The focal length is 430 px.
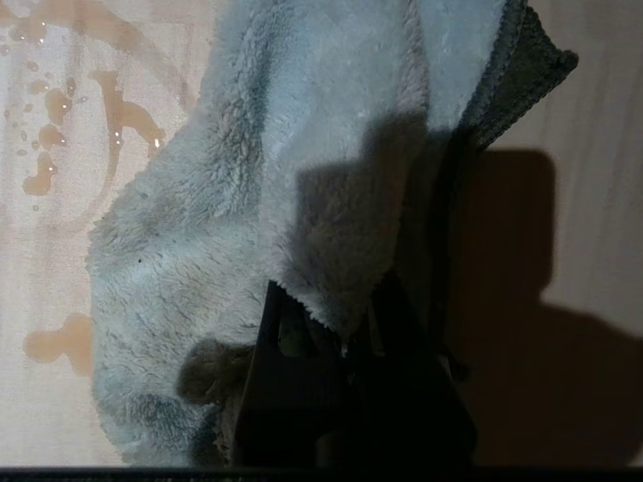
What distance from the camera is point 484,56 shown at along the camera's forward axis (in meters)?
0.118

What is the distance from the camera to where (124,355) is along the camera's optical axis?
129mm

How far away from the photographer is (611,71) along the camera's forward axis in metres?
0.141

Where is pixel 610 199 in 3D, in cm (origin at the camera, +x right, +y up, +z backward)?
(9.4, 1.4, -14.6)

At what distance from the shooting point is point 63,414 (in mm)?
156

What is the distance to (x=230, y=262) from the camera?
0.124m

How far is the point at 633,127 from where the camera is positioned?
5.63 inches

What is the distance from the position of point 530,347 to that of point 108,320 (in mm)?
141

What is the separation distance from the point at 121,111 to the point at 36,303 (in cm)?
7.7

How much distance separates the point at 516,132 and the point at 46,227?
16.5 cm

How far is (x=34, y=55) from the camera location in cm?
14.1

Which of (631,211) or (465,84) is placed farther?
(631,211)

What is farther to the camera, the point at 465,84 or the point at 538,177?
the point at 538,177

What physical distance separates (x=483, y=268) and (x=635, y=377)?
0.065 meters

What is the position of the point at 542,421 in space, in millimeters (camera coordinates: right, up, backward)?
(77, -63, -155)

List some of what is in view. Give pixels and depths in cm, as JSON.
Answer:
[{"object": "cloth", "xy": [240, 200], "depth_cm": 12.5}]

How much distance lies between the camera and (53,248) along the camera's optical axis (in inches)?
5.86
